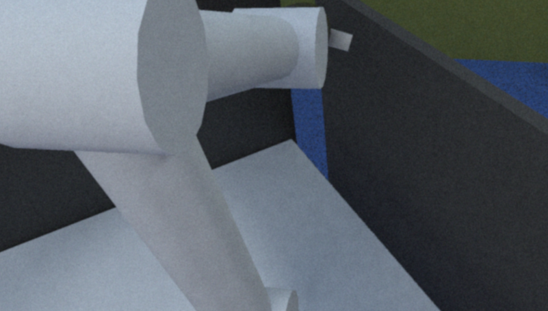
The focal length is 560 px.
I need to know which is nearer the camera, the point at 334,145 or the point at 191,254.
Answer: point at 191,254
What's the z-distance of the point at 249,66 from the camera (mm)? Just the number.
Answer: 370
Which is farther out, the point at 325,213 or the point at 1,134?
Answer: point at 325,213
